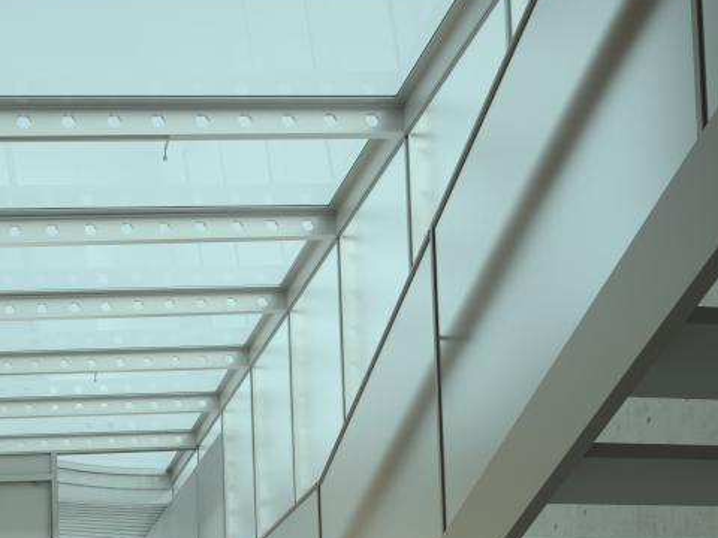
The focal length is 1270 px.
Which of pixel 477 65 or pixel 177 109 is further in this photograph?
pixel 177 109

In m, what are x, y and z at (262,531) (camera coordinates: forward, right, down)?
(13.40, -0.96, 2.59)

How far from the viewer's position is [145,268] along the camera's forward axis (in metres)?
12.0

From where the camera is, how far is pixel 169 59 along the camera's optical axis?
8.92 metres

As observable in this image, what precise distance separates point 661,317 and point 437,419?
135cm

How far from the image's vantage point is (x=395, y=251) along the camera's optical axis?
32.4 ft

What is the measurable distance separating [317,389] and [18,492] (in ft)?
21.6

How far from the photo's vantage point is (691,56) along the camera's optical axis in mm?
2967

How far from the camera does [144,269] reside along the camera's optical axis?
12060 mm

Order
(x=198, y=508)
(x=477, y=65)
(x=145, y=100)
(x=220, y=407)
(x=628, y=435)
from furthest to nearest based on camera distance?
(x=198, y=508) → (x=220, y=407) → (x=145, y=100) → (x=477, y=65) → (x=628, y=435)

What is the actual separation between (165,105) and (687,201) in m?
6.88

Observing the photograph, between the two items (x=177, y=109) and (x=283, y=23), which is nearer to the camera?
(x=283, y=23)

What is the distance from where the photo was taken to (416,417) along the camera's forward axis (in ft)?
14.2

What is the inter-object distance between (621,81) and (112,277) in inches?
366

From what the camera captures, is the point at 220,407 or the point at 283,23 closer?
the point at 283,23

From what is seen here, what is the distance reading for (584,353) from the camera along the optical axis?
3.20m

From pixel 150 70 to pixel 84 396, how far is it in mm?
7153

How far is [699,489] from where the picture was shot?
374cm

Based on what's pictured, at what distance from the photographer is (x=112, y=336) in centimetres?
1360

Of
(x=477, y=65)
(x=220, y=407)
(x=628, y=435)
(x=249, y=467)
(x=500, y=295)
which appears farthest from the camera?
(x=220, y=407)

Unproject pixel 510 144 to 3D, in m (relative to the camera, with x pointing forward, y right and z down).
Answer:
(3.82, 0.40, -0.30)

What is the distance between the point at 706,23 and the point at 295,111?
687 cm

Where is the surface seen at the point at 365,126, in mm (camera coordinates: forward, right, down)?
(9793, 24, -915)
